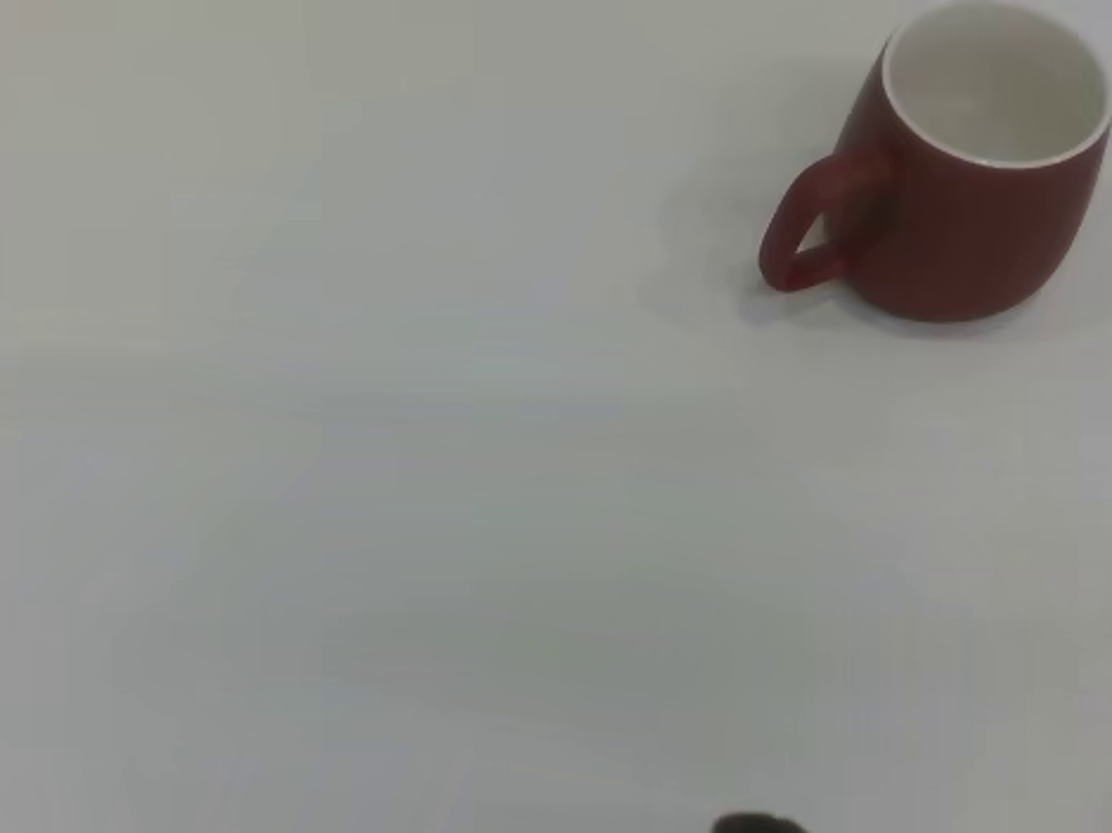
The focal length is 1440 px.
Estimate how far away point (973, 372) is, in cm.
55.2
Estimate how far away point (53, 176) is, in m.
0.60
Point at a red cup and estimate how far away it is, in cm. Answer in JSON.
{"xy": [971, 178], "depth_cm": 49.2}
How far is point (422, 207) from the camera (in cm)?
59.1
